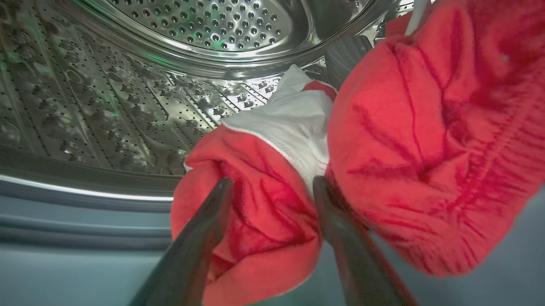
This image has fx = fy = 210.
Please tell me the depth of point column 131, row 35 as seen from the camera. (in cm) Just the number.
30.5
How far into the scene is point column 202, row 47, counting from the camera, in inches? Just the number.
13.4
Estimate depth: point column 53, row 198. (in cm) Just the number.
12.1
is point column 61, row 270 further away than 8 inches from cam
no
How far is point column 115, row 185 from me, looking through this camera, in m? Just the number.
0.142
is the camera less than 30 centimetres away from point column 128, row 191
yes
